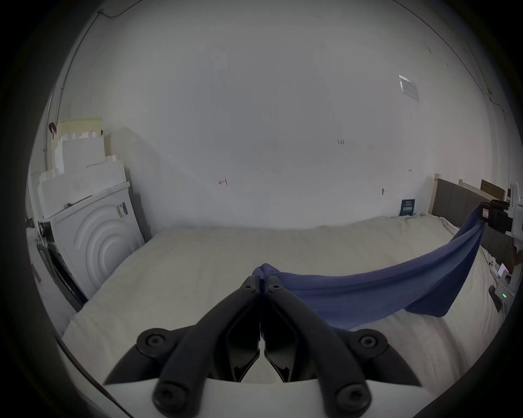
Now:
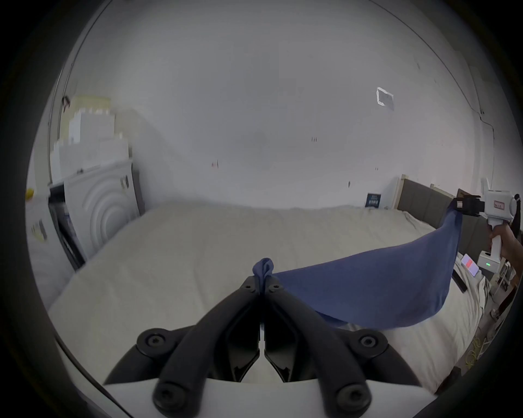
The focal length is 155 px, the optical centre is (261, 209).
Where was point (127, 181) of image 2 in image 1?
[125, 208]
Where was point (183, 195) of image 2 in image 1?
[190, 219]
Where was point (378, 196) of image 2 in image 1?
[412, 201]
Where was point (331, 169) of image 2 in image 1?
[362, 176]
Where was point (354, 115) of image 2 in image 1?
[380, 108]
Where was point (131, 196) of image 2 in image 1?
[132, 223]
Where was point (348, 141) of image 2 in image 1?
[378, 140]
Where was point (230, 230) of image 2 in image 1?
[244, 270]
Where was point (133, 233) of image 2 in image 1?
[131, 272]
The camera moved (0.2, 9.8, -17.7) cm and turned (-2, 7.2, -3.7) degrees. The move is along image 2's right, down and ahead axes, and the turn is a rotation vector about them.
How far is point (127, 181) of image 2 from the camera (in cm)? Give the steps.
Match in image 1: (125, 208)
Lens distortion: too large to triangulate
Estimated depth ≈ 74.3 cm
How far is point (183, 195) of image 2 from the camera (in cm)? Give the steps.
Match in image 1: (190, 219)
Lens distortion: too large to triangulate
Estimated depth ≈ 99.2 cm
